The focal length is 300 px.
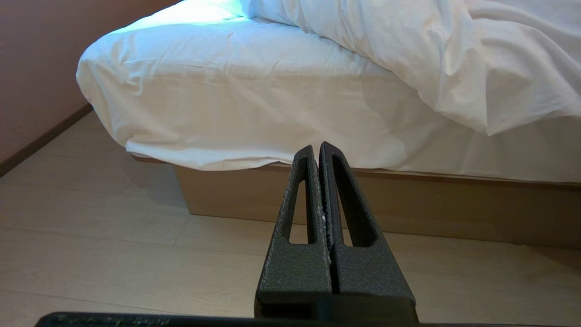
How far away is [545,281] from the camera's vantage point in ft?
2.585

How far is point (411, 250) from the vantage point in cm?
88.2

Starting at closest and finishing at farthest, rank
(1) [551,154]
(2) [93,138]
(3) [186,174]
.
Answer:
(1) [551,154] < (3) [186,174] < (2) [93,138]

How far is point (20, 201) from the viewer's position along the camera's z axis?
1.090 metres

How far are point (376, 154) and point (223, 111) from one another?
14.35 inches

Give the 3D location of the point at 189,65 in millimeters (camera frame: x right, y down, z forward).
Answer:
(-225, -223, 646)

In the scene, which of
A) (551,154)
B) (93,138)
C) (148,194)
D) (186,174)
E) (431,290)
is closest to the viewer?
(551,154)

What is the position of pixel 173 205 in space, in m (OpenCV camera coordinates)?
(-0.424, 0.137, 1.051)

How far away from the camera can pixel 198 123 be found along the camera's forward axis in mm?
716

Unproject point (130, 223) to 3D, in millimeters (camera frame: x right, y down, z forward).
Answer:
(-547, 191, 992)

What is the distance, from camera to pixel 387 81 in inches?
23.05

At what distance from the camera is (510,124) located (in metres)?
0.507

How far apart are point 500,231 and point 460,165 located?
0.373 meters

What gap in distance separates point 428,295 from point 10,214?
4.598 ft

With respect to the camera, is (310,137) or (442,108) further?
(310,137)

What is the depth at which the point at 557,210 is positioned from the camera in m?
0.769

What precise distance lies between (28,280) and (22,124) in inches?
31.21

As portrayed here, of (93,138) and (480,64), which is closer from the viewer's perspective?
(480,64)

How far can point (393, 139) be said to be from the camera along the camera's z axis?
0.645 meters

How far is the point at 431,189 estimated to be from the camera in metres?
0.787

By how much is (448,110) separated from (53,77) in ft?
5.608

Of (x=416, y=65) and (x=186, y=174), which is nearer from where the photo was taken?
(x=416, y=65)

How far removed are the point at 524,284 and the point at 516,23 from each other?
0.673 meters
